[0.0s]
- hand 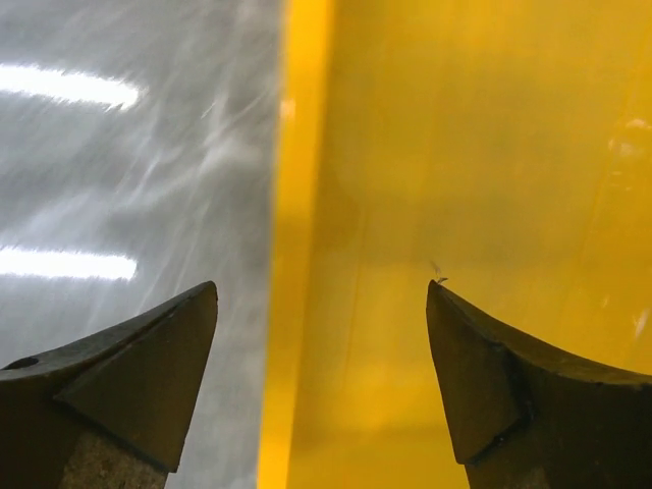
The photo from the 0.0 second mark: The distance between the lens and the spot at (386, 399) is 23.4 cm.
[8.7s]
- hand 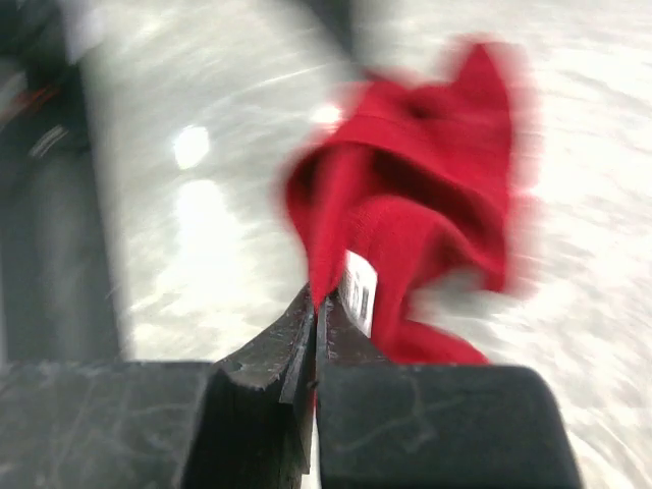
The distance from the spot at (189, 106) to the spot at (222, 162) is 7.5 cm.
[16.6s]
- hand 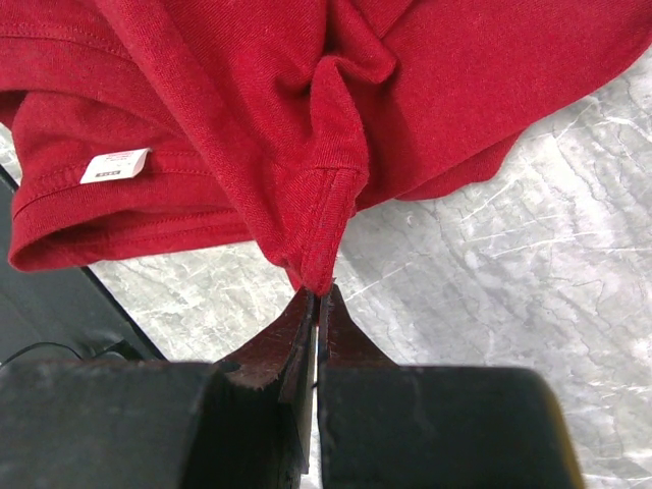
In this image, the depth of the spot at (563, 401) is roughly 21.2 cm.
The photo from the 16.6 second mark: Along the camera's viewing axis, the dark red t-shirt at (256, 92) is 14.6 cm out.
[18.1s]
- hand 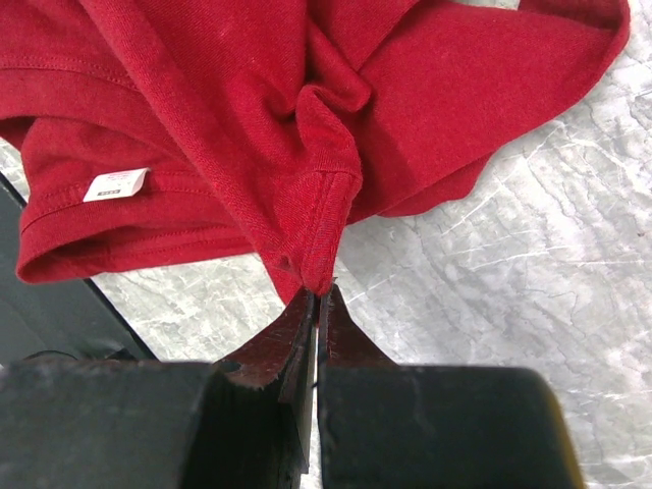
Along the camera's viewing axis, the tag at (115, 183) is 19.2 cm out.
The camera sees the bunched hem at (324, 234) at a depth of 14.0 cm.
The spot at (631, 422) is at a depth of 21.3 cm.
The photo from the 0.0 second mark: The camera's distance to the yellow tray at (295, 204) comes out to 18.4 cm.
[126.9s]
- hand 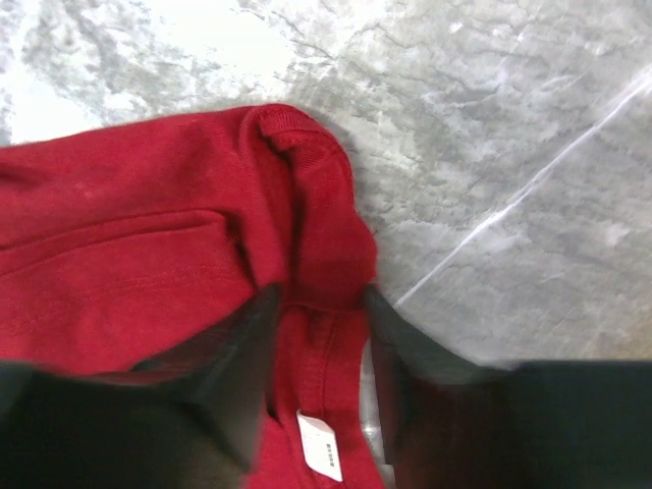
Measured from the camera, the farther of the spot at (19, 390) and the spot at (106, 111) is the spot at (106, 111).
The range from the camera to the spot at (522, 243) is 14.4 cm.
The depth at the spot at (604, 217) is 13.8 cm.
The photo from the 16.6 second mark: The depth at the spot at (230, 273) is 21.9 cm.
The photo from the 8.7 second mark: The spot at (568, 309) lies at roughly 42.9 cm from the camera.
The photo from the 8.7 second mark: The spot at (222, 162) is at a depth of 43.4 cm.
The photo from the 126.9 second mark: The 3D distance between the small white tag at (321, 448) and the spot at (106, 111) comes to 15.6 cm.
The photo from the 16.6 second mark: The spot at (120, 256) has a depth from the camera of 21.1 cm.
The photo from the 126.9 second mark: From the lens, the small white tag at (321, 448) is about 17.1 cm away.
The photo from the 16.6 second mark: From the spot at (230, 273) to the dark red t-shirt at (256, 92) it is 10.6 cm.
